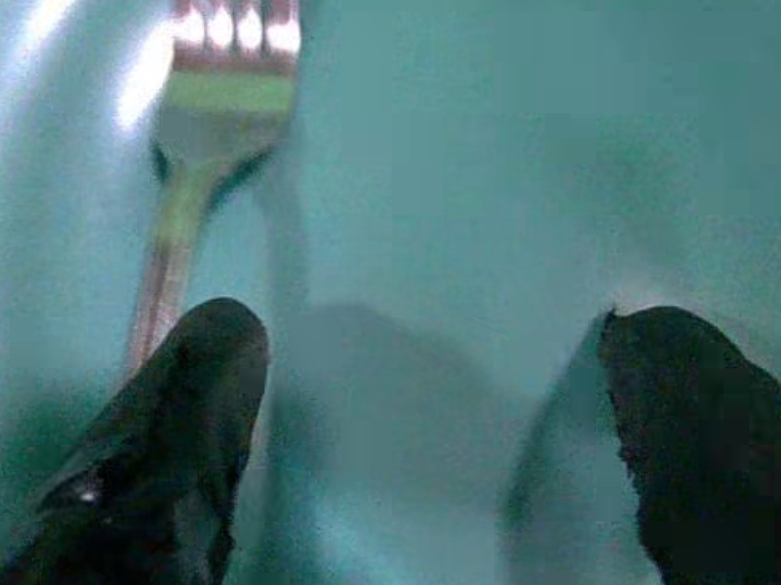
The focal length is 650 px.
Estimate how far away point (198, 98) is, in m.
0.108
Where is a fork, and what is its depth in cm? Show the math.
Location: (227, 99)
Endpoints: (154, 134), (273, 147)
Size in pixels = √((273 - 154)² + (147 - 134)²) = 120 px
Actual size ≈ 1.9 cm
Depth = focal length × actual size / size in pixels = 650 × 1.9 / 120 = 10.3 cm
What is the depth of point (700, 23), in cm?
11.1
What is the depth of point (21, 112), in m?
0.101
